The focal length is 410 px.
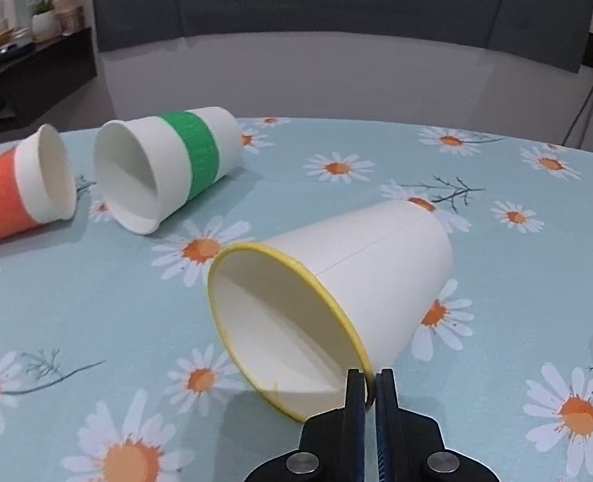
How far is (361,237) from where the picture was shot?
0.14 metres

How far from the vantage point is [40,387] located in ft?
0.54

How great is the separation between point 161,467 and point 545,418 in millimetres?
168

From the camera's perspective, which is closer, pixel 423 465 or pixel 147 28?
pixel 423 465

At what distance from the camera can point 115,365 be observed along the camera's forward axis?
17.8cm

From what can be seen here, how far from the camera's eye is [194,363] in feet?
0.59

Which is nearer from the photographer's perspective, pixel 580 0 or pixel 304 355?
pixel 304 355

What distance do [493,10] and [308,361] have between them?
2.885 ft

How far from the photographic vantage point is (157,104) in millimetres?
944

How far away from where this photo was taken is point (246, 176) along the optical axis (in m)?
0.31

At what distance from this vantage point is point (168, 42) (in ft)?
2.76

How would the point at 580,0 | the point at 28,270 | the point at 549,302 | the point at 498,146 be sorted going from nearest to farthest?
the point at 549,302
the point at 28,270
the point at 498,146
the point at 580,0

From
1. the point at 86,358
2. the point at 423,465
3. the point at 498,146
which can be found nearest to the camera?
the point at 423,465

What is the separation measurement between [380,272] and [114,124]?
18.6 cm

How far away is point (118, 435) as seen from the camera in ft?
0.49

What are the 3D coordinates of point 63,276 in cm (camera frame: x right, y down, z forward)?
(-14.8, 1.9, 22.7)

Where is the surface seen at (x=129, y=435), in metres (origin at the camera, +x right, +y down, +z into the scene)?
(-0.074, 0.079, 0.150)

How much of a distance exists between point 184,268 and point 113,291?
4.5cm

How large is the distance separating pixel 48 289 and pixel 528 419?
0.27 m

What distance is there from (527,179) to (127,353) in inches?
13.16

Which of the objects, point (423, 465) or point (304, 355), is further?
point (304, 355)

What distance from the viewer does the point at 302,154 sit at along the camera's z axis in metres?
0.34

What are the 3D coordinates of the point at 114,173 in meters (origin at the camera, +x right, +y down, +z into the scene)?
(-0.129, -0.049, 0.266)
